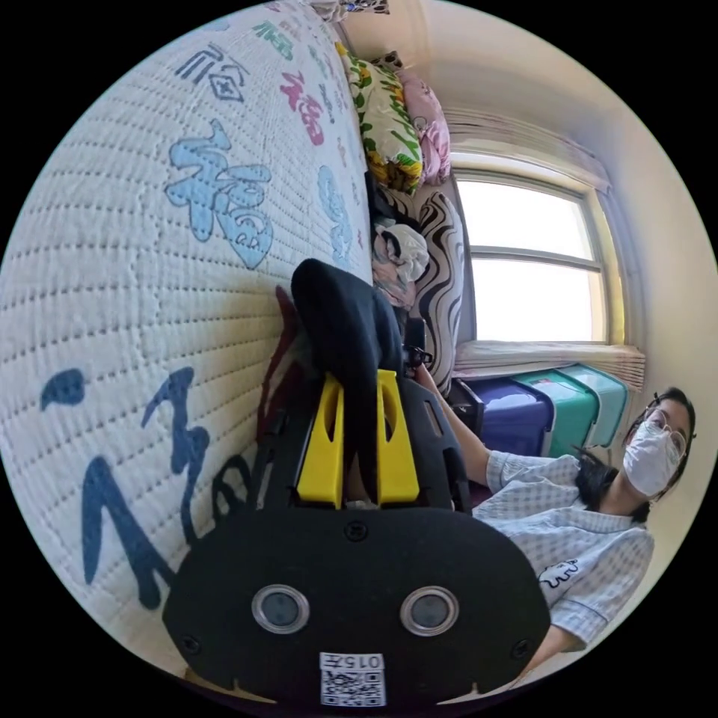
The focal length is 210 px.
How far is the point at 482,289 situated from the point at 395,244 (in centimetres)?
125.6

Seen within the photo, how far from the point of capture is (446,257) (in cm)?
83.1

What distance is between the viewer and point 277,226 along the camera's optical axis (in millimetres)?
142

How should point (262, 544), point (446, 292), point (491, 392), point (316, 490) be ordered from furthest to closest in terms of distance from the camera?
point (491, 392), point (446, 292), point (316, 490), point (262, 544)

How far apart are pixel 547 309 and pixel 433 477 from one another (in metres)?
2.20

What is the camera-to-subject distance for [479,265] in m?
1.49

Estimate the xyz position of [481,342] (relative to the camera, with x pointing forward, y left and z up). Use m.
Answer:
(1.333, -0.829, 0.168)

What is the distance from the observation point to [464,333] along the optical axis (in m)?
1.38

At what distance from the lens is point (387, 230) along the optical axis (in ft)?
2.14

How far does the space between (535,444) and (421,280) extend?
95.6cm

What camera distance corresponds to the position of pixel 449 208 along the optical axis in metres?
0.93

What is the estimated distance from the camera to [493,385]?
3.701 ft

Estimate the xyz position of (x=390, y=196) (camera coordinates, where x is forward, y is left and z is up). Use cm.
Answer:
(96.3, -15.9, 97.3)

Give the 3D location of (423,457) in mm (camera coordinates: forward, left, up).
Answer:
(73, -23, -34)

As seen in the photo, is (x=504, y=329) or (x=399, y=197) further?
(x=504, y=329)

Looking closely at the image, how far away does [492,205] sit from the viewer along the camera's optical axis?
1329 millimetres

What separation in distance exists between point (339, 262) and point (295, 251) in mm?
138

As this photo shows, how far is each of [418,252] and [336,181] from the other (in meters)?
0.48

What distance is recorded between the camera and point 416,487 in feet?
0.20

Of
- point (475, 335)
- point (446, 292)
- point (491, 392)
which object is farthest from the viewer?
point (475, 335)

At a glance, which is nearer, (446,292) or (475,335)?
(446,292)

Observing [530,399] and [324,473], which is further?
[530,399]

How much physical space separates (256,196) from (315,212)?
11.3cm
